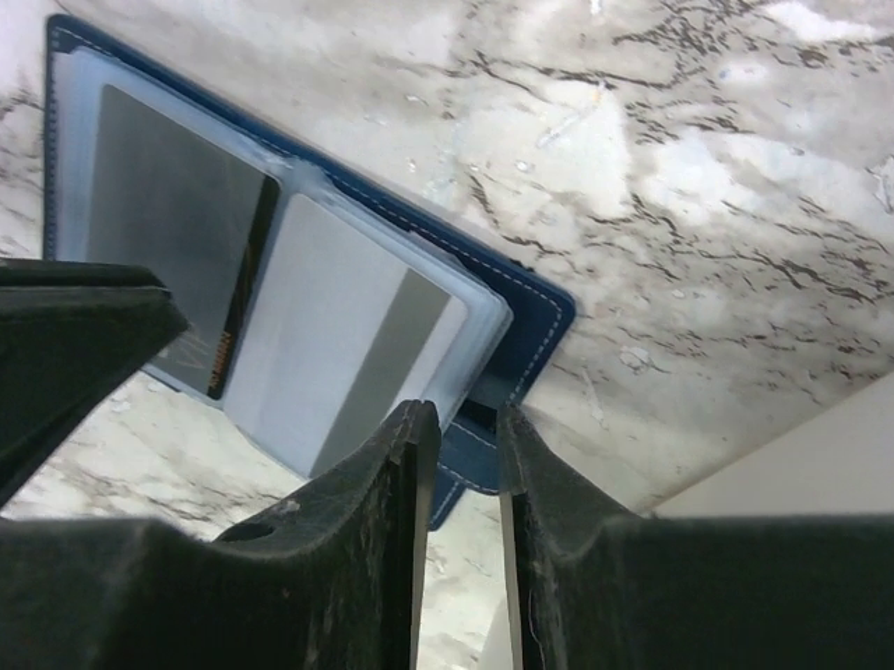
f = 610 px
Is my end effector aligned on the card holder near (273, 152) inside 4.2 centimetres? no
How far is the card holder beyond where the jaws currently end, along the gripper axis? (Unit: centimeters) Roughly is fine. approx. 6 centimetres
